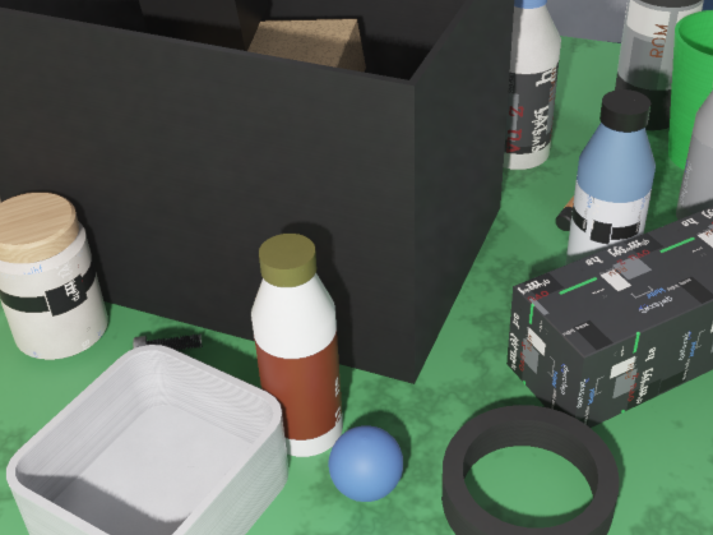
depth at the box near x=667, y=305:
0.60 m
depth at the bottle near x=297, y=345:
0.56 m
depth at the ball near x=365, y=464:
0.56 m
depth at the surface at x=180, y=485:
0.60 m
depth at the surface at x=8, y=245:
0.62 m
